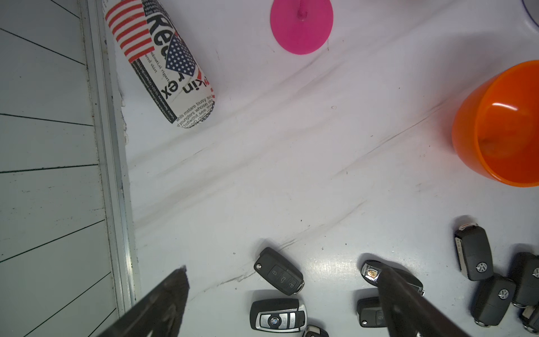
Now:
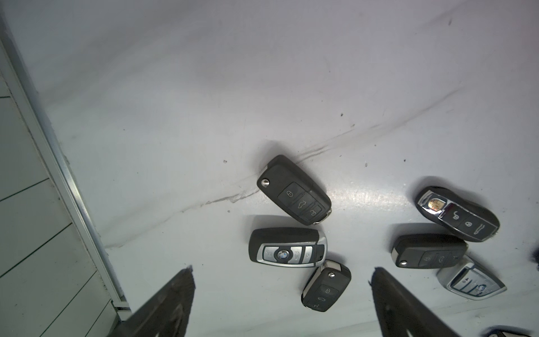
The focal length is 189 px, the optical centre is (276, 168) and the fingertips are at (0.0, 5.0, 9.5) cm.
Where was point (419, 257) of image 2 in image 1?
[374, 317]
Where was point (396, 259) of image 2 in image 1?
[359, 319]
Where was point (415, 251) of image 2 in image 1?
[369, 311]
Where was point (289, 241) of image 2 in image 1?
[277, 309]
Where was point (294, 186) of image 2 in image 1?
[277, 267]
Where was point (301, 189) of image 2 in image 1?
[281, 269]
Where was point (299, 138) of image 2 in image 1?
[278, 235]
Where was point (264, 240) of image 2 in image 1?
[260, 310]
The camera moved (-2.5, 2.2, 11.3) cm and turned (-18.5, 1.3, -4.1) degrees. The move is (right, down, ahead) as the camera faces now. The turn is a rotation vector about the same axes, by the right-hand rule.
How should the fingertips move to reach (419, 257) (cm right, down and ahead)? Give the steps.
Match in image 1: (374, 317)
Lens distortion: small
Corrected for the turn = (374, 317) rotated by (18.5, -1.3, 4.1) degrees = (346, 240)
Disparity in x = 346 - 419 = -73 px
Pixels from centre = 346 - 276 = 70 px
Depth = (focal length × move right - pixels from centre × move ahead) / disparity = (189 × (-2.5) - 70 × 11.3) / (-73) = (-472.5 - 791) / (-73) = -1263.5 / (-73) = 17.3 cm
Right of the camera ≈ 13.0 cm
Down from the camera ≈ 7.7 cm
From the fingertips = (right, down, depth) - fingertips = (13.0, 7.7, 17.3) - (0.0, 5.0, 9.5) = (13.0, 2.7, 7.8) cm
Between the fingers? no
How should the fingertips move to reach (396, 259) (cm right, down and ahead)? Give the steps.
Match in image 1: (359, 319)
Lens distortion: small
Corrected for the turn = (359, 319) rotated by (18.5, -1.3, 4.1) degrees = (333, 241)
Disparity in x = 333 - 396 = -63 px
Pixels from centre = 333 - 276 = 57 px
Depth = (focal length × move right - pixels from centre × move ahead) / disparity = (189 × (-2.5) - 57 × 11.3) / (-63) = (-472.5 - 644.1) / (-63) = -1116.6 / (-63) = 17.7 cm
Right of the camera ≈ 11.2 cm
Down from the camera ≈ 8.0 cm
From the fingertips = (right, down, depth) - fingertips = (11.2, 8.0, 17.7) - (0.0, 5.0, 9.5) = (11.2, 3.0, 8.2) cm
Between the fingers? no
